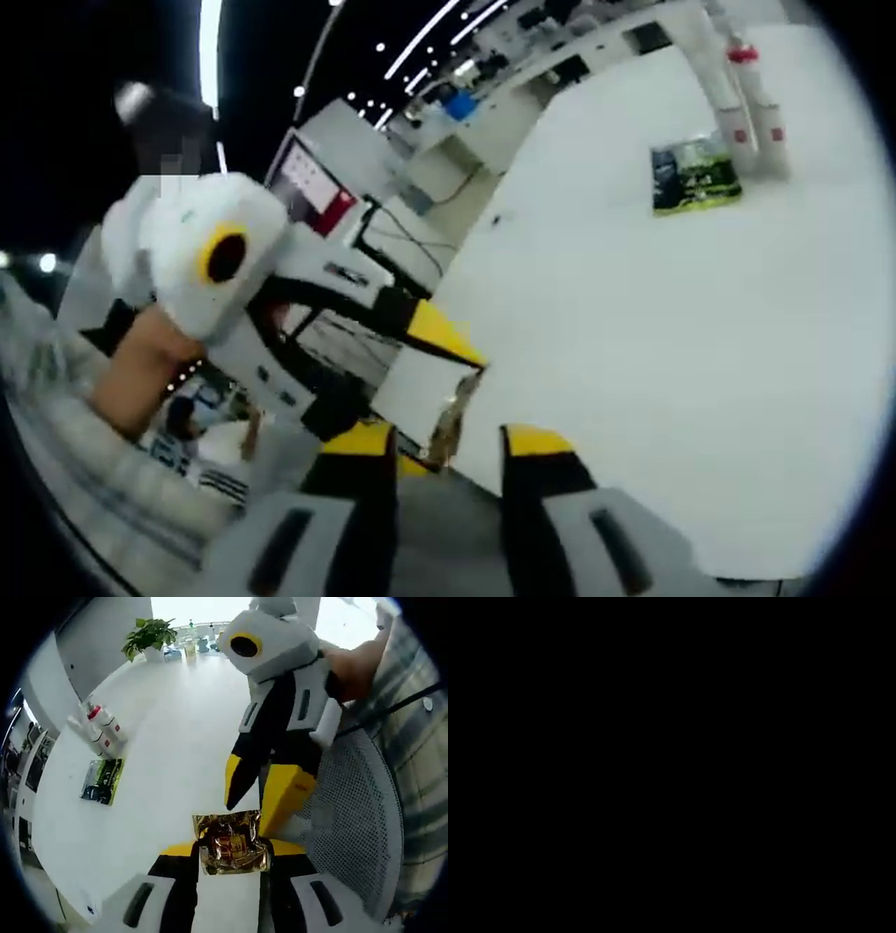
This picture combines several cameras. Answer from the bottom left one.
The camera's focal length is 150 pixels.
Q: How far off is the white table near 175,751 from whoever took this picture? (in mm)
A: about 298 mm
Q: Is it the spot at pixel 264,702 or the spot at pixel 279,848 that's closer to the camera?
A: the spot at pixel 279,848
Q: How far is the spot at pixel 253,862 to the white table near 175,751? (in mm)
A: about 266 mm
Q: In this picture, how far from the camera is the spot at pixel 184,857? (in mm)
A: about 82 mm
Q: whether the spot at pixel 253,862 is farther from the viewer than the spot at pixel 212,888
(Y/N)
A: N
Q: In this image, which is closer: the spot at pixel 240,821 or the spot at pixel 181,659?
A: the spot at pixel 240,821
